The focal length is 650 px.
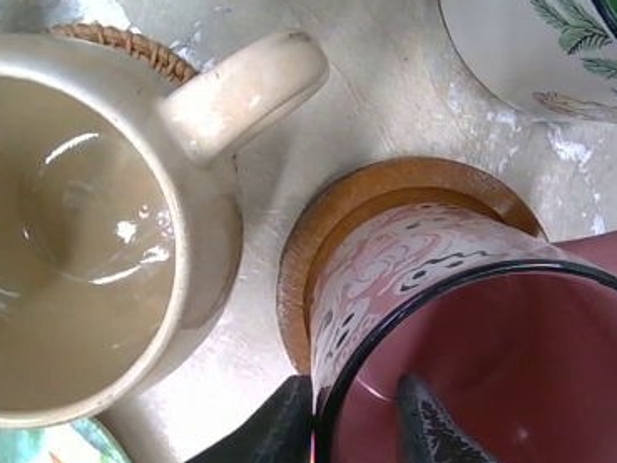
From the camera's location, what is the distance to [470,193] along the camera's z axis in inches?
9.39

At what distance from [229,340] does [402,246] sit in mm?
113

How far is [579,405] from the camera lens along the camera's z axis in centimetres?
17.3

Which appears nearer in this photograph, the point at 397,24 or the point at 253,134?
the point at 253,134

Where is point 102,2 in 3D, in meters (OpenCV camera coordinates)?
(-0.070, -0.079, 0.240)

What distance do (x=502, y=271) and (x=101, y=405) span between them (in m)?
0.101

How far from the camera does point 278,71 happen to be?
6.45 inches

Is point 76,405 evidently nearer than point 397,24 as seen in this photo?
Yes

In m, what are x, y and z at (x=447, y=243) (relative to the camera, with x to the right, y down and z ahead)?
(0.033, 0.003, 0.152)

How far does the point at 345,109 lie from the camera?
245 mm

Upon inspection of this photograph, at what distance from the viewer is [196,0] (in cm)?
24.0

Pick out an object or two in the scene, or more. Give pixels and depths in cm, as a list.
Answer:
- wooden coaster (335,216): 24.1 cm
- pink mug (517,376): 20.7 cm

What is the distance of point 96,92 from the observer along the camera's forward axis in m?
0.152

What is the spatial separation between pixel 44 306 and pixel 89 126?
0.066 metres

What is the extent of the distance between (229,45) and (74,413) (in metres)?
0.139

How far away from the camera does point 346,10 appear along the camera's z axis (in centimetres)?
24.0

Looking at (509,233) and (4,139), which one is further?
(4,139)

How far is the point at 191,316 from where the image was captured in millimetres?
166
